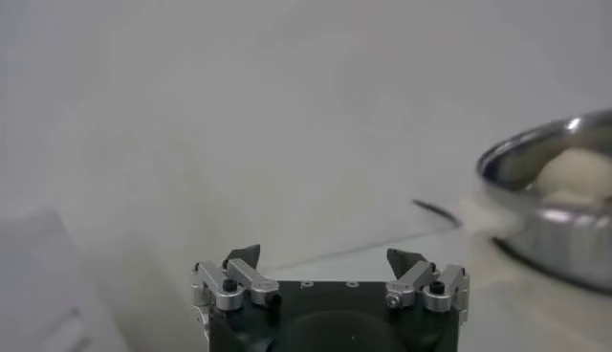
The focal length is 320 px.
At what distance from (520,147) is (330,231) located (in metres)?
0.407

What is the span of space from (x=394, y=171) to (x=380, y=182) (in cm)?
3.6

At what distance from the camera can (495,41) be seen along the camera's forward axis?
554 mm

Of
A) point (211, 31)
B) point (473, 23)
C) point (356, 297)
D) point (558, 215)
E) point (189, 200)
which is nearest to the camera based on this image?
point (356, 297)

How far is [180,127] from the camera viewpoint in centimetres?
67.2

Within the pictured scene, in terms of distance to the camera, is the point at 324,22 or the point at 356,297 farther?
the point at 324,22

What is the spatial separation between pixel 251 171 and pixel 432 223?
1.322ft

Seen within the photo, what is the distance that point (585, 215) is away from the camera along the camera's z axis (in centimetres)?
21.4

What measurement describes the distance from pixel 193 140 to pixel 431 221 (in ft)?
1.768

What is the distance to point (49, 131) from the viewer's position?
0.694 meters

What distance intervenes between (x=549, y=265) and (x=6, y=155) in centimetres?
101.4

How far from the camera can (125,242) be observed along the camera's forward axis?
2.495 feet

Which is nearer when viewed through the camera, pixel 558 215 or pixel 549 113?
pixel 558 215

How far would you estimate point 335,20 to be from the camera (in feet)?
1.891

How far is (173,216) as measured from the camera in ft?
2.398

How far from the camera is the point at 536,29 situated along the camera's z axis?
0.540 m

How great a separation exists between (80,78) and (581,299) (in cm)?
85.9

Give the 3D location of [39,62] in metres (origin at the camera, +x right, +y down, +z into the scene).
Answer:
(-0.557, -0.238, 0.647)

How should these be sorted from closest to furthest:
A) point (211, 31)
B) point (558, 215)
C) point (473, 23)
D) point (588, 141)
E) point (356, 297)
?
point (356, 297) < point (558, 215) < point (588, 141) < point (473, 23) < point (211, 31)

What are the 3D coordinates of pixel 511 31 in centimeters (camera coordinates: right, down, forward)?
(35.6, -25.5, 54.5)

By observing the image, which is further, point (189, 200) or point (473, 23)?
point (189, 200)

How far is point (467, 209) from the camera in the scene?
0.307m

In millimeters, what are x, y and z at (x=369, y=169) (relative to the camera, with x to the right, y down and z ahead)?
(128, -16, 654)
